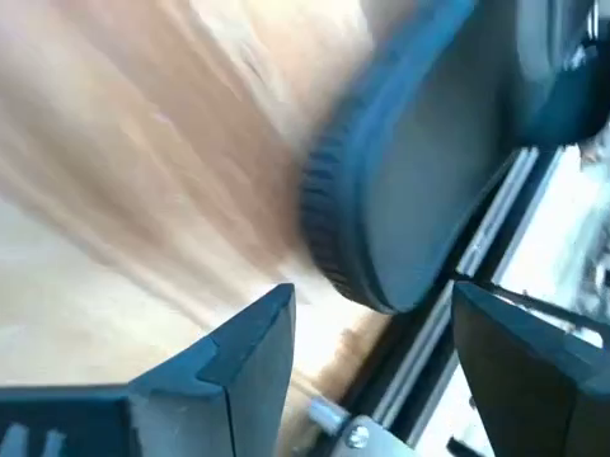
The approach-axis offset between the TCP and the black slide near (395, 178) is 63 mm.
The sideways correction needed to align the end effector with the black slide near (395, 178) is 11 mm to the right.
